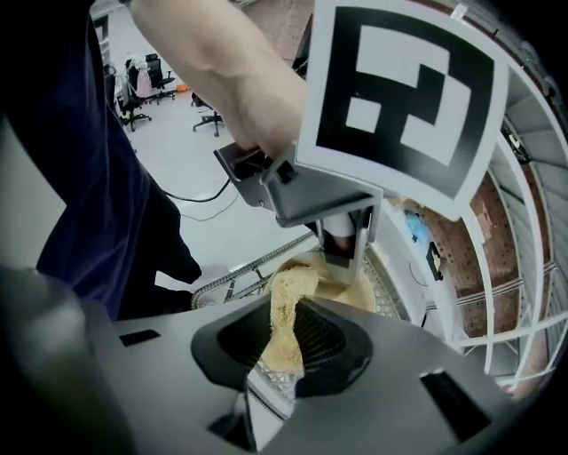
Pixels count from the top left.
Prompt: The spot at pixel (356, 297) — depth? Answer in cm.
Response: 13.9 centimetres.

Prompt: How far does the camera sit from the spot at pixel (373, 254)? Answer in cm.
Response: 47.2 centimetres.

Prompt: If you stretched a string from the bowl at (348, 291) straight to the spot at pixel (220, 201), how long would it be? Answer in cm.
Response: 113.0 centimetres.

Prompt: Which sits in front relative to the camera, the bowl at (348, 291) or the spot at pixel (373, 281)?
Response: The bowl at (348, 291).

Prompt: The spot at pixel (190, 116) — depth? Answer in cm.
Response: 146.0 centimetres.

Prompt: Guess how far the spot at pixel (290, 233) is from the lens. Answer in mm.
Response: 1094 millimetres.

